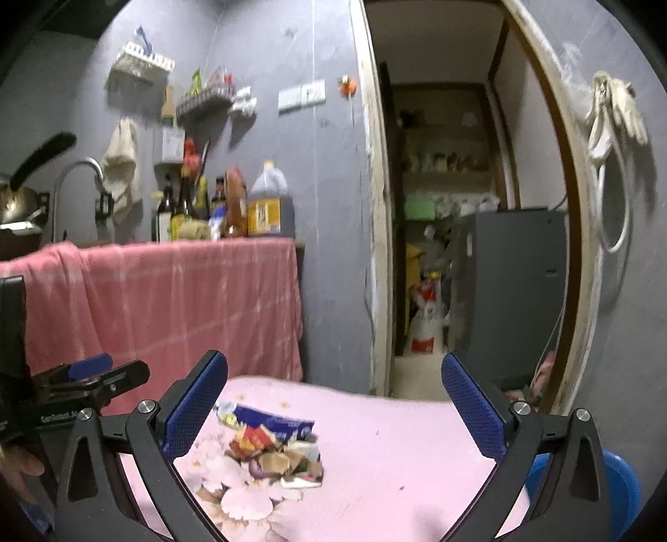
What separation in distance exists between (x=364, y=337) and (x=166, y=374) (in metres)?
0.56

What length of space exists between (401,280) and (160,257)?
139.6 cm

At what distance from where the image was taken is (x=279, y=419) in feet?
0.98

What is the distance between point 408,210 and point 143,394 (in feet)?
5.84

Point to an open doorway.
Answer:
[471, 233]

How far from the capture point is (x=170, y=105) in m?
0.66

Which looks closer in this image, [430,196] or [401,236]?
[401,236]

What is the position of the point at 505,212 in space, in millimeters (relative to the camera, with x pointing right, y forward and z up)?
(723, 861, 274)

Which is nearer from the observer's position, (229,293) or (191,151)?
(229,293)

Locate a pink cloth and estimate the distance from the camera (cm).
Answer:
(167, 300), 32.3 cm

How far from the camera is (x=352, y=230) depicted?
2.380ft

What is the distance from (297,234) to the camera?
2.547 feet

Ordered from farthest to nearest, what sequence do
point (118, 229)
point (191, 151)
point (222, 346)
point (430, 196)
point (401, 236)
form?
point (430, 196) > point (401, 236) > point (191, 151) > point (118, 229) > point (222, 346)

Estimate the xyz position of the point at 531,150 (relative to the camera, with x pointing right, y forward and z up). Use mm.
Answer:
(1192, 1029, 757)

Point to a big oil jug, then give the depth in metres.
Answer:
(269, 204), 0.701 metres

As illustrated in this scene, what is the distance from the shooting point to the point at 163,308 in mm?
317

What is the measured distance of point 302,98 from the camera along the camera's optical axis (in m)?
0.70

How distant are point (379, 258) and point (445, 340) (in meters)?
1.14

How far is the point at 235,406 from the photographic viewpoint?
1.018 feet

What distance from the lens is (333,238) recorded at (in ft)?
2.44
